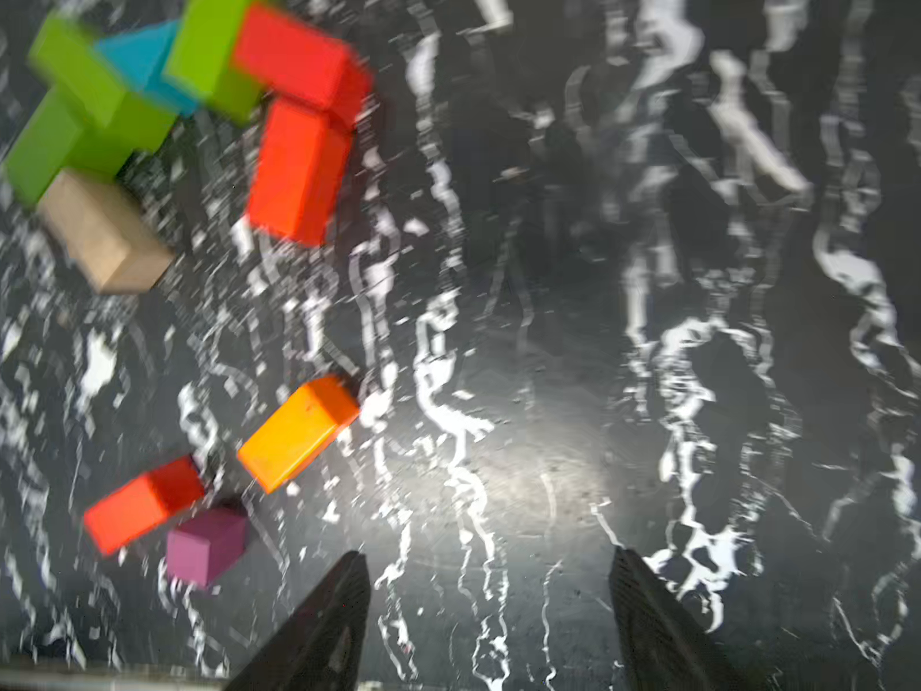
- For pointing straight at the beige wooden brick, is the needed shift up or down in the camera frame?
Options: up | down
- up
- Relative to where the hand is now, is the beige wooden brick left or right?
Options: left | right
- left
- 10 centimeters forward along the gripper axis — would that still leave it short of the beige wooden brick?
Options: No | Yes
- Yes
